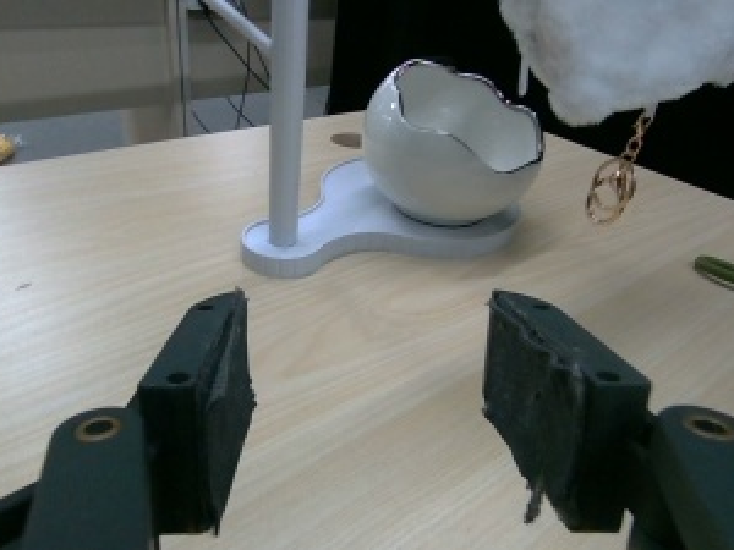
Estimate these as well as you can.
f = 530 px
Judging by the image, how wide do you think the white bowl is? The white bowl: about 12.7 cm.
Which has the larger distance to the camera, the white bowl or the plush? The white bowl is deeper.
